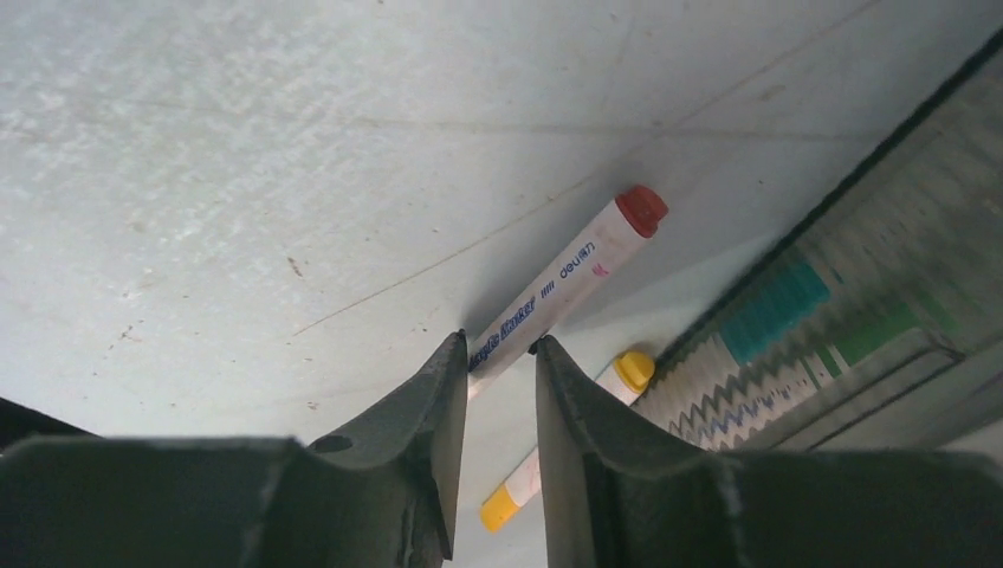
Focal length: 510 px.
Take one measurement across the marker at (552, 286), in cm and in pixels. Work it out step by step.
Real size ≈ 1.2 cm
Endpoints: (541, 274), (572, 308)
Size in the image = sqrt((572 - 541)^2 + (308 - 274)^2) = 46 px
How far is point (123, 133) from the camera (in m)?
0.10
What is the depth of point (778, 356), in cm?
12.5
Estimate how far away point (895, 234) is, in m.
0.11
